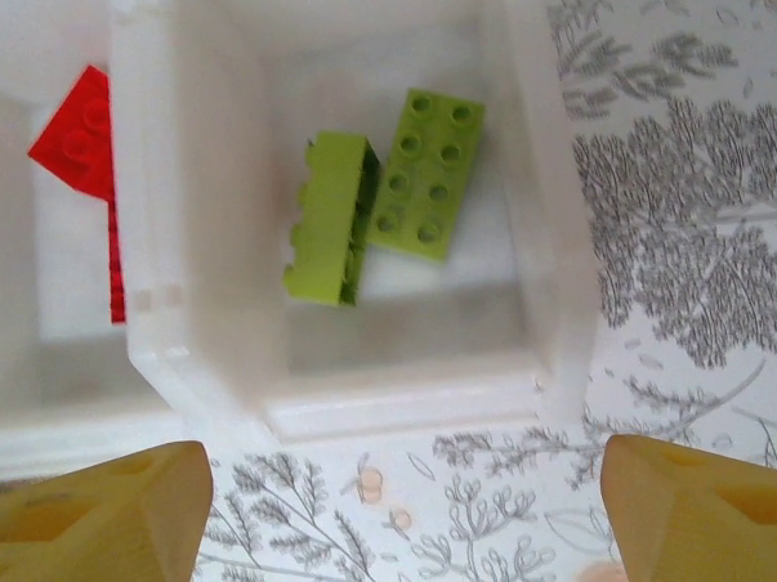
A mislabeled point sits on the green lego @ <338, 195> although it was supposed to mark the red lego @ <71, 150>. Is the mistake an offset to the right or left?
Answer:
right
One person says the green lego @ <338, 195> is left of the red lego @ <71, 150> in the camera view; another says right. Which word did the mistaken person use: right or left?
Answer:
left
